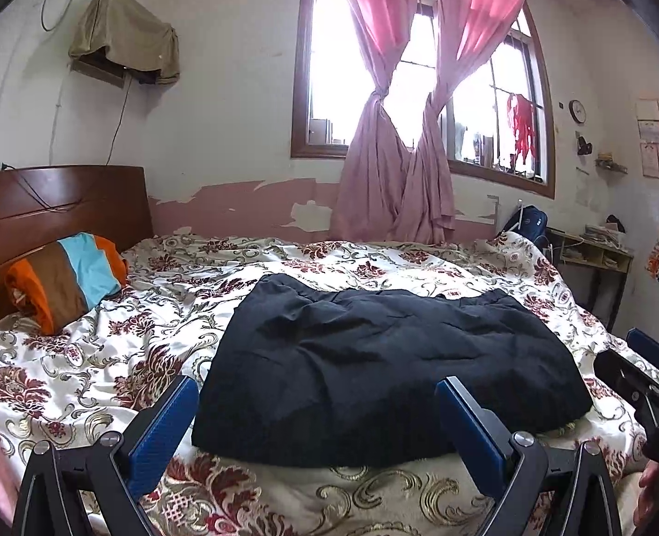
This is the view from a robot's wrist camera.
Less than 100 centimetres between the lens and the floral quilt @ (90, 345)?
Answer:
yes
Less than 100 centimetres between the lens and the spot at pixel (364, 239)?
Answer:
no
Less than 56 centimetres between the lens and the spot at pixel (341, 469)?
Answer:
yes
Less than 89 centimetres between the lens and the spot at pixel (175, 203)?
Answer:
no
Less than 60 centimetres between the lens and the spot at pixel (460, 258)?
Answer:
no
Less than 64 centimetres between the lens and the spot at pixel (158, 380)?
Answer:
yes
